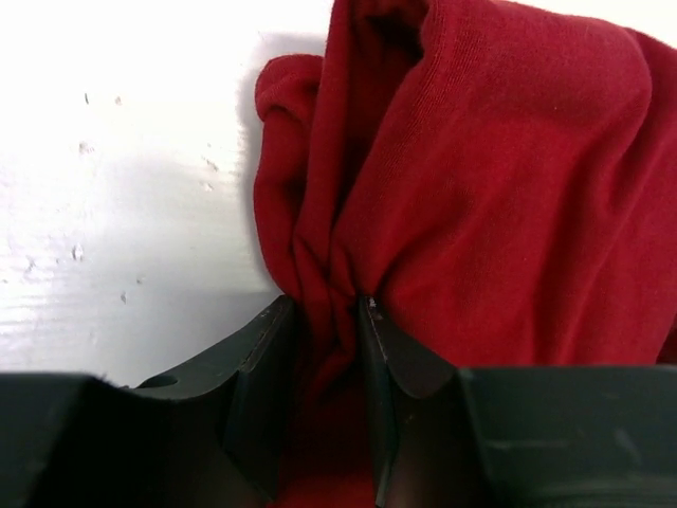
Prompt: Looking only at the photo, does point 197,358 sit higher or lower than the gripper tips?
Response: lower

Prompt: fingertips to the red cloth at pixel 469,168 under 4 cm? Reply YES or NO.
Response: NO

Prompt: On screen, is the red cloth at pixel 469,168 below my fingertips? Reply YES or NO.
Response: NO

